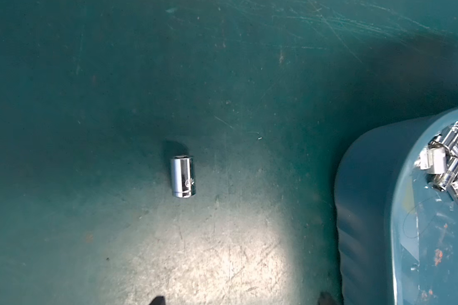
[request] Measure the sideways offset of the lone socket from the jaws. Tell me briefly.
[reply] From here, 3.3 cm left.
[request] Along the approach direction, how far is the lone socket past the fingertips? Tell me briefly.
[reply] Looks like 6.3 cm.
